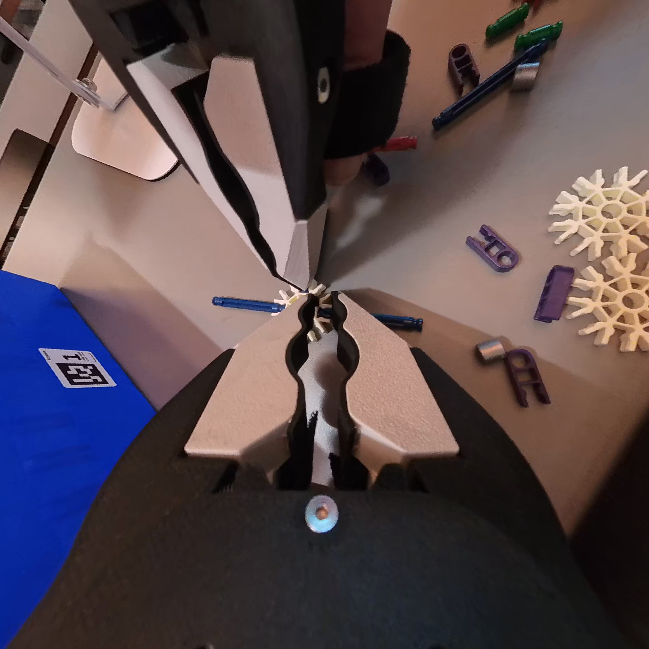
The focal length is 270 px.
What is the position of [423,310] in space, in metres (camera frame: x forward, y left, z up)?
(0.136, -0.050, 0.007)

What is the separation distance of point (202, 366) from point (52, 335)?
0.359ft

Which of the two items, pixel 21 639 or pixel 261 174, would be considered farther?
pixel 261 174

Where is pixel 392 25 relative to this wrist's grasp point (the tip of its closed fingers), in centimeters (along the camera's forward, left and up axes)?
(1.1, -4.1, 16.3)

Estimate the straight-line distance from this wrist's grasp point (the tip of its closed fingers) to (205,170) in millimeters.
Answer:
79

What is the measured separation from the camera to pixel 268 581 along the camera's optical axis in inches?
1.64

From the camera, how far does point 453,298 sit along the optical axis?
0.132m

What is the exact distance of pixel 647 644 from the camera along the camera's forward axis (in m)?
0.083

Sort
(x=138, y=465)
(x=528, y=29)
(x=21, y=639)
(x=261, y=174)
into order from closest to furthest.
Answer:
(x=21, y=639)
(x=138, y=465)
(x=261, y=174)
(x=528, y=29)

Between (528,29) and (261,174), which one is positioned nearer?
(261,174)

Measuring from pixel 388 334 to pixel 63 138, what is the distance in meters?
0.402

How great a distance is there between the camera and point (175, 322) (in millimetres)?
195

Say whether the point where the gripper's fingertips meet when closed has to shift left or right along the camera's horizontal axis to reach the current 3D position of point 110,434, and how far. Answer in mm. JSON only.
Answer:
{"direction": "left", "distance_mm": 116}

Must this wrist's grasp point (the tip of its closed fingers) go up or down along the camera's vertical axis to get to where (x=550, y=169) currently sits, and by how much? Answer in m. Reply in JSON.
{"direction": "up", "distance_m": 0.055}

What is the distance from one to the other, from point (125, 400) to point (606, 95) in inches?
11.84

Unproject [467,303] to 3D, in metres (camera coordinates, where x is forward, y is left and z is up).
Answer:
(0.129, -0.068, 0.010)

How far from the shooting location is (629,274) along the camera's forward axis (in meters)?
0.105

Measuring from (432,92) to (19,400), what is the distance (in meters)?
0.263

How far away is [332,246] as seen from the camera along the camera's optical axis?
15.9 centimetres

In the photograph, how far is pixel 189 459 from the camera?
2.44 inches

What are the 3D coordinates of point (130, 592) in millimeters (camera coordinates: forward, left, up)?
(41, 29, -40)

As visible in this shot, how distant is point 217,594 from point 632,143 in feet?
0.655

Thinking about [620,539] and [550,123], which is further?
[550,123]

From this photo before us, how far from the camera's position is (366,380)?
0.082 meters

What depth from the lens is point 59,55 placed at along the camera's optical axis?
31.2cm

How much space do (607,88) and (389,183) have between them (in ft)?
0.319

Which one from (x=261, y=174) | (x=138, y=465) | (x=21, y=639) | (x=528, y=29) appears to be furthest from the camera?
(x=528, y=29)
